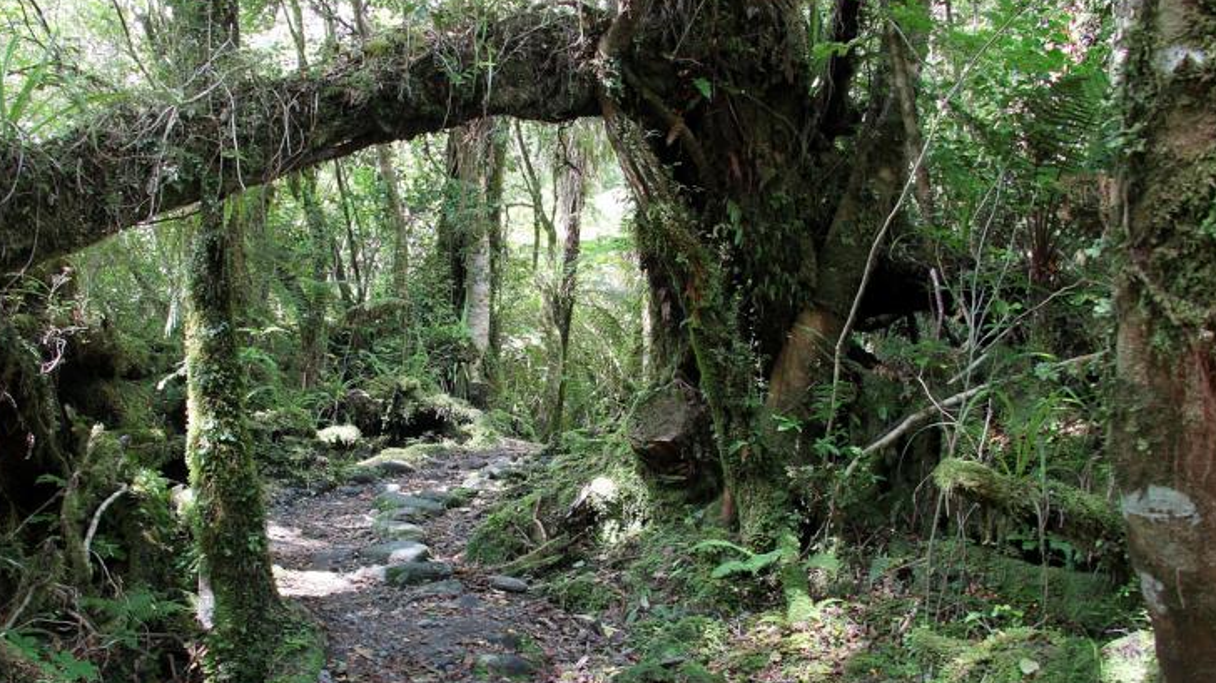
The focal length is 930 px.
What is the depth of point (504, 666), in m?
5.94
